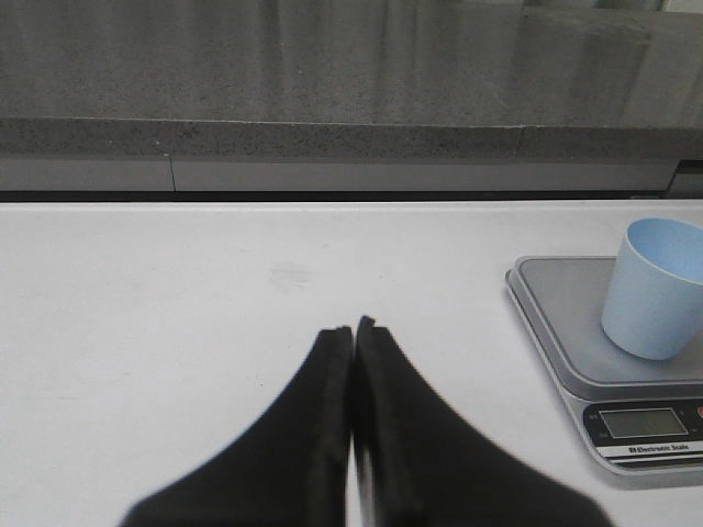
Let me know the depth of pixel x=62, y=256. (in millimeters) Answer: about 479 mm
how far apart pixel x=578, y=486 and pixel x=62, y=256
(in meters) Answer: about 0.442 m
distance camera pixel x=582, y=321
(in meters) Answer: about 0.419 m
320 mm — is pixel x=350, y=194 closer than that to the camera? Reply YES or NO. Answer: NO
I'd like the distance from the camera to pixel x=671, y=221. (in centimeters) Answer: about 39.1 cm
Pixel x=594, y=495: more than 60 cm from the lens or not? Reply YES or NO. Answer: NO
